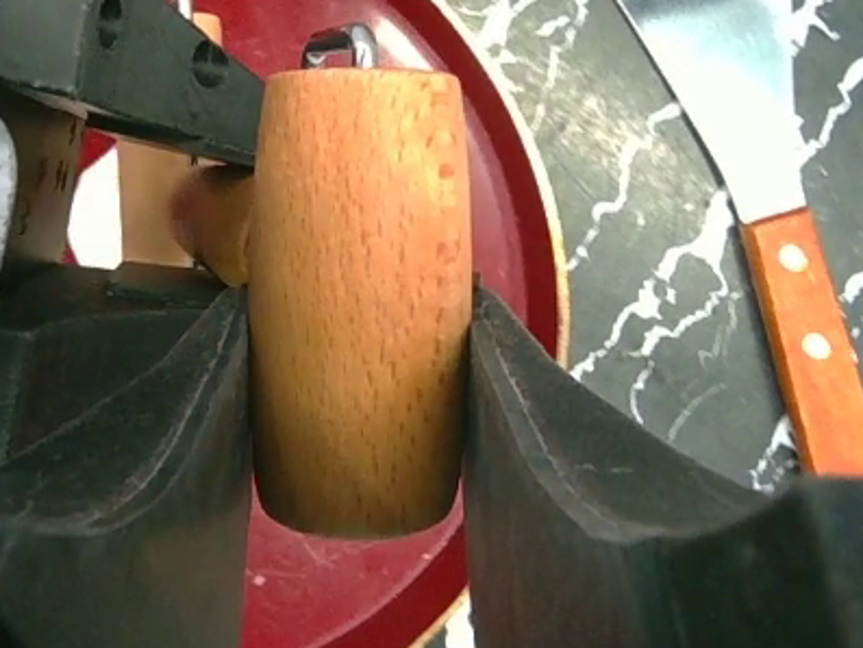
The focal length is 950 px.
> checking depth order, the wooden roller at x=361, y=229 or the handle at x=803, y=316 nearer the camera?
the wooden roller
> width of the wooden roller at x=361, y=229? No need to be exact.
approx. 3cm
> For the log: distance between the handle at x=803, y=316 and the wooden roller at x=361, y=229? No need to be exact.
approx. 24cm
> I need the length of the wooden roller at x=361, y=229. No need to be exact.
approx. 6cm
